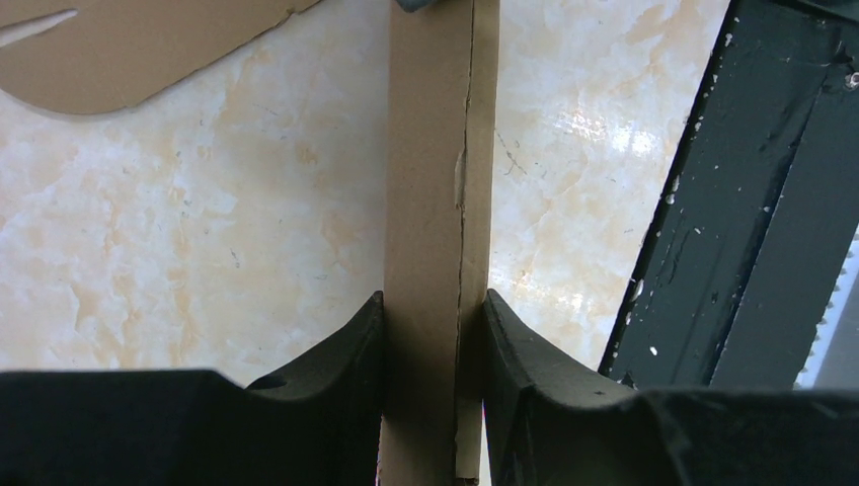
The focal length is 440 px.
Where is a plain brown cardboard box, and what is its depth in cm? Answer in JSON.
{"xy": [446, 35], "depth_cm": 11.9}
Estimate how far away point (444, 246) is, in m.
0.118
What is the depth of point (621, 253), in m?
0.265
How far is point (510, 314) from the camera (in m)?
0.118
